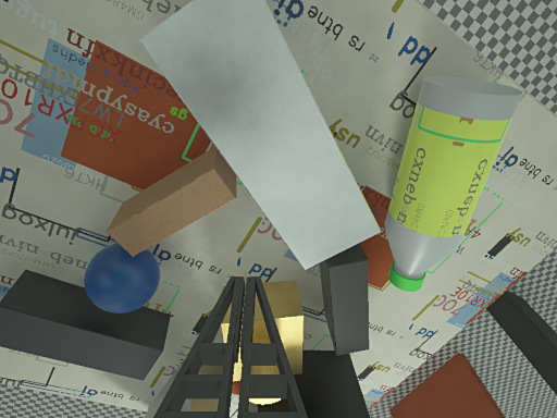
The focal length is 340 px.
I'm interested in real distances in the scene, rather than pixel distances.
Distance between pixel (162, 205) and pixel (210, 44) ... 110 mm
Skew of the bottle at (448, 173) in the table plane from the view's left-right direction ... 86°
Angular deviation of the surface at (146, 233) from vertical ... 90°
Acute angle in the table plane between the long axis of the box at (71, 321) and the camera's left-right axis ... 32°
